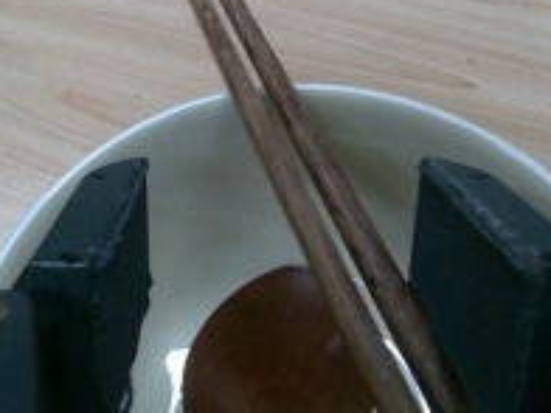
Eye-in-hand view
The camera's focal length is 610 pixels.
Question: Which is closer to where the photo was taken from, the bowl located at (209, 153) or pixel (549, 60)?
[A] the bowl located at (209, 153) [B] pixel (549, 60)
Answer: A

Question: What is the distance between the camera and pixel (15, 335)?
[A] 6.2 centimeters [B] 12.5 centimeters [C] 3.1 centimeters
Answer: A

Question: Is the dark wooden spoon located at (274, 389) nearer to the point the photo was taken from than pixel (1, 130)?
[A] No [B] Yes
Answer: B

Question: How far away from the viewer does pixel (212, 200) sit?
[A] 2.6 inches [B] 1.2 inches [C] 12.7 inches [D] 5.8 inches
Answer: D

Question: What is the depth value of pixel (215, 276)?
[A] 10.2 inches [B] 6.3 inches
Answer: B

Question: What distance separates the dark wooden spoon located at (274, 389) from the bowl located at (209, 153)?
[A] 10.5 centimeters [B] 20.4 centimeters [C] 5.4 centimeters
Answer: C

